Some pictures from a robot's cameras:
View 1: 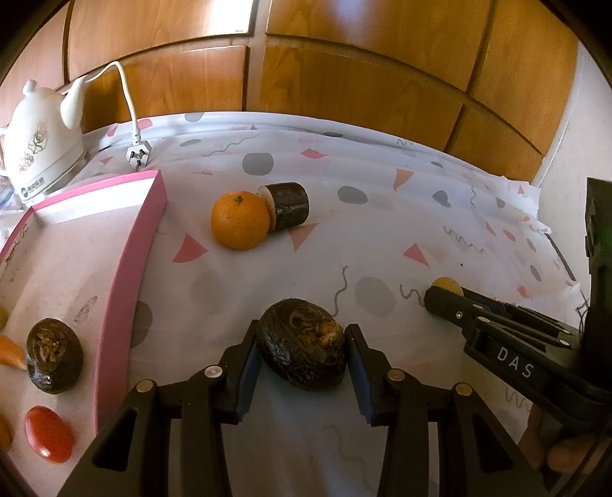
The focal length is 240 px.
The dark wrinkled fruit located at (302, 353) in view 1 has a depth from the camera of 9.1 cm.
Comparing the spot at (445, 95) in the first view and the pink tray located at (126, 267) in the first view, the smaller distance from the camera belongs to the pink tray located at (126, 267) in the first view.
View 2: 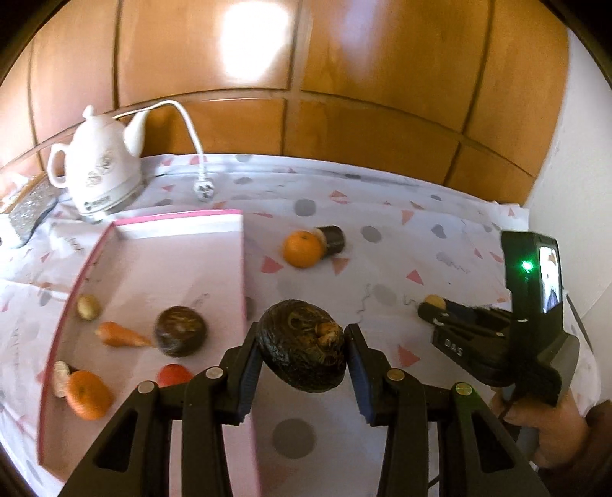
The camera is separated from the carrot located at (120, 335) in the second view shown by 14.7 cm.
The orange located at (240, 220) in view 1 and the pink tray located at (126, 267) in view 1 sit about 7.4 cm from each other.
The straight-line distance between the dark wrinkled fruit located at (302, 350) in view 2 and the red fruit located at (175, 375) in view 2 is 10.2 cm.
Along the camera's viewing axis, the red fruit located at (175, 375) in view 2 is 13.0 cm out.
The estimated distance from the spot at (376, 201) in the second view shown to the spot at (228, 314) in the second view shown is 30.9 cm.
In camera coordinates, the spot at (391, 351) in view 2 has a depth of 19.7 cm.
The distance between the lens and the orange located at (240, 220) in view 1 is 13.8 cm.
